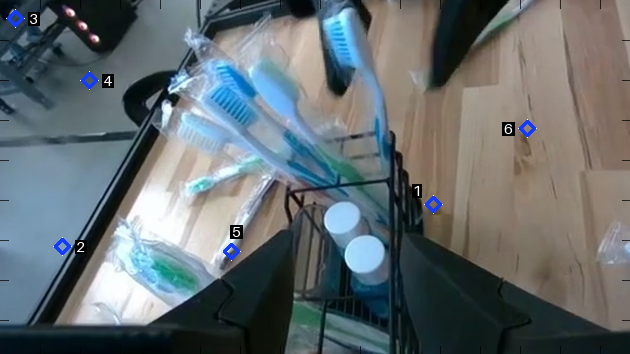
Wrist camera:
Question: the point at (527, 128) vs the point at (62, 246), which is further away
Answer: point at (62, 246)

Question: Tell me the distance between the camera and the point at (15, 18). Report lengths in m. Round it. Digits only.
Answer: 3.0

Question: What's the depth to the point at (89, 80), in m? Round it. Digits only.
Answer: 3.2

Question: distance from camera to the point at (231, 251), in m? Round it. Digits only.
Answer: 0.4

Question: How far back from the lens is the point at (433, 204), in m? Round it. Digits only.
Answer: 0.3

